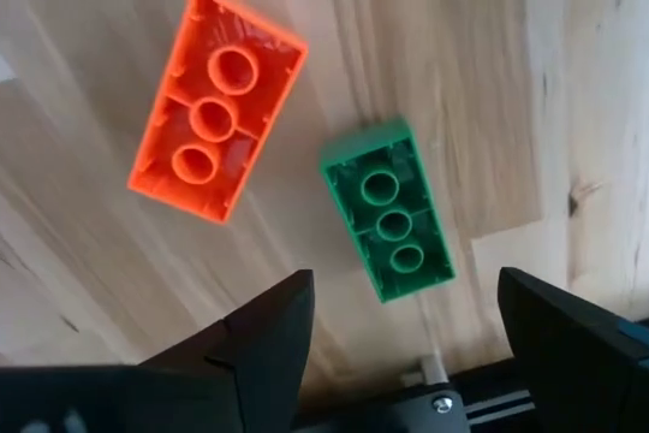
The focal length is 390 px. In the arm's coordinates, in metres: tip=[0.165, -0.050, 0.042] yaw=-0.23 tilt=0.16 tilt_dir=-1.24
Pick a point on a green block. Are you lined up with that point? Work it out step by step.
Green block: pixel (373, 172)
Going straight down, the gripper lands at: (393, 219)
Error right in the image ≈ -0.008 m
Error up in the image ≈ 0.020 m
Image right, in the arm's axes = (cos(yaw), sin(yaw)) = (cos(-0.23), sin(-0.23)) = (0.974, -0.228)
Image up, in the arm's axes = (-sin(yaw), cos(yaw)) = (0.228, 0.974)
Move = error right × image right + error up × image up = -0.008 × (0.974, -0.228) + 0.020 × (0.228, 0.974) = (-0.003, 0.021) m
Target = tip + move = (0.165, -0.050) + (-0.003, 0.021) = (0.162, -0.029) m
Length of the move = √((-0.003)² + 0.021²) = 0.021 m
Lined up (within 0.02 m)? 0.021 ≥ 0.02, so no
